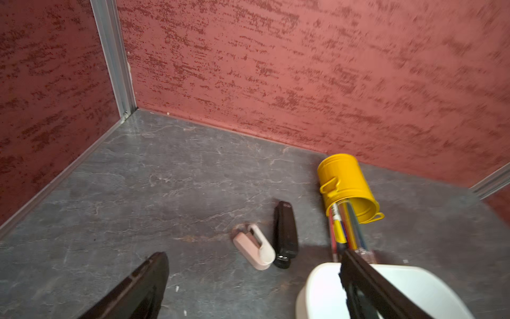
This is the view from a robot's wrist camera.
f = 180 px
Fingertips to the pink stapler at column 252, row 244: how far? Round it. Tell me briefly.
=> 20 cm.
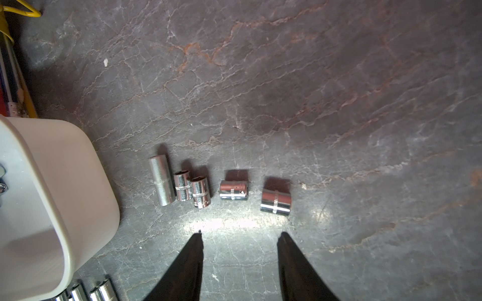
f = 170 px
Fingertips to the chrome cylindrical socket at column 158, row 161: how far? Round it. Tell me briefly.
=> 11 cm.
